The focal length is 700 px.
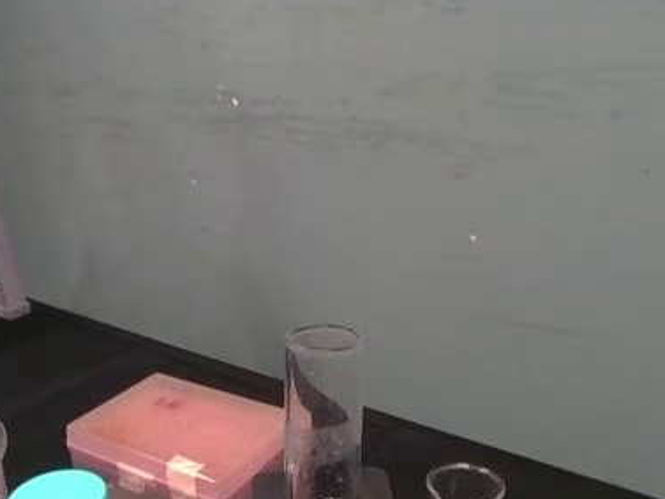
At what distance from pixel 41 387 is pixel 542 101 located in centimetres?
52.6

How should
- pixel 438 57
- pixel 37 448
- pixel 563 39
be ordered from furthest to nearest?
pixel 438 57 → pixel 563 39 → pixel 37 448

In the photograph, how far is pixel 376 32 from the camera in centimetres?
75.5

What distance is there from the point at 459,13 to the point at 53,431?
0.537 metres

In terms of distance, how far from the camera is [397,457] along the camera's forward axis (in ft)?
1.549

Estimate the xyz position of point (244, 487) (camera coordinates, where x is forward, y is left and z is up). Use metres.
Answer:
(0.370, 0.048, -0.128)

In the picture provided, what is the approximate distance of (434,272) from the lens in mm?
796

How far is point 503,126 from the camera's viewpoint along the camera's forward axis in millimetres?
709

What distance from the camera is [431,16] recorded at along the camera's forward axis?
0.718 m

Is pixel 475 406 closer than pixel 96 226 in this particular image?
Yes

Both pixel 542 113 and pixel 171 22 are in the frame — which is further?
pixel 171 22

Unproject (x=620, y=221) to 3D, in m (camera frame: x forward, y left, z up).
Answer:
(0.675, -0.270, 0.027)

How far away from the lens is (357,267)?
2.787ft

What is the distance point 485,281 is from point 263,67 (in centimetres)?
36.6

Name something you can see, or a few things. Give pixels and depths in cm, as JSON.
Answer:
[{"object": "test tube", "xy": [321, 466], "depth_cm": 15.4}]

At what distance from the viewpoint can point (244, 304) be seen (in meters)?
0.970

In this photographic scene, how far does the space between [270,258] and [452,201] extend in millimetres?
272

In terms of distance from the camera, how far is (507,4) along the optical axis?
676 mm
